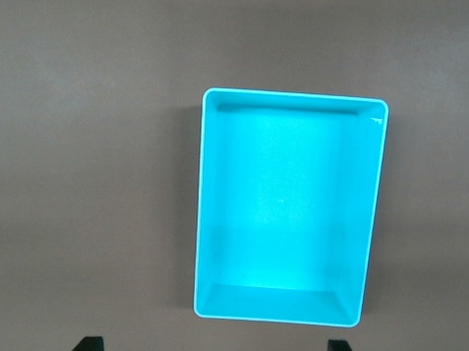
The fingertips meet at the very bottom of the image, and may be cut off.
> Tell me the sideways offset of the bin located at (x=291, y=94) relative to the end effector.
A: 7.4 centimetres left B: 7.4 centimetres right
B
> Give the depth of the bin located at (x=291, y=94) relative to the camera.
A: 48.6 centimetres B: 85.3 centimetres
A
